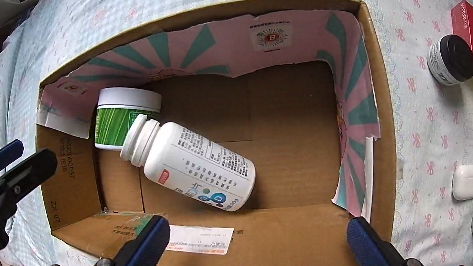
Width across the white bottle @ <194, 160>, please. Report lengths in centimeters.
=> 4.9 centimeters or so.
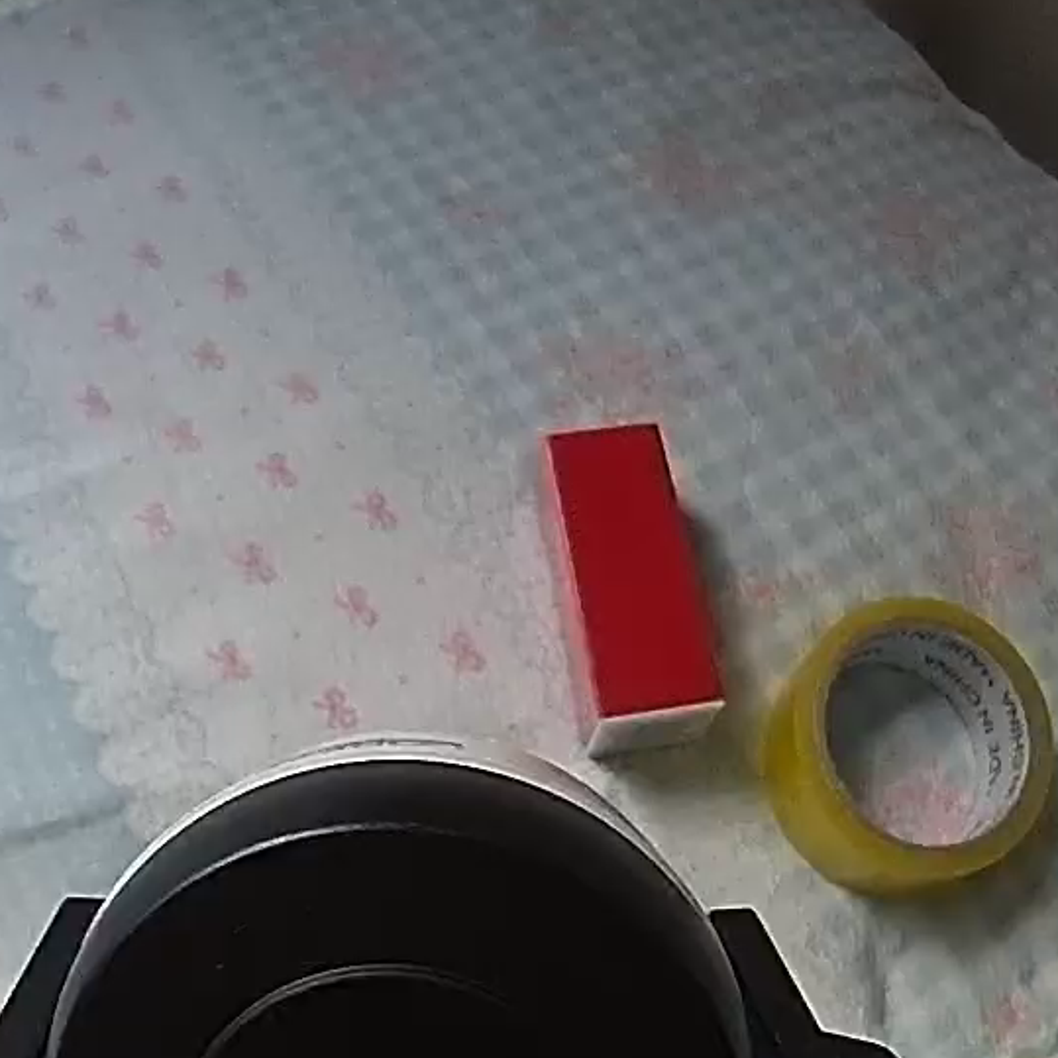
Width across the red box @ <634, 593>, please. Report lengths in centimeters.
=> 4.8 centimeters or so.
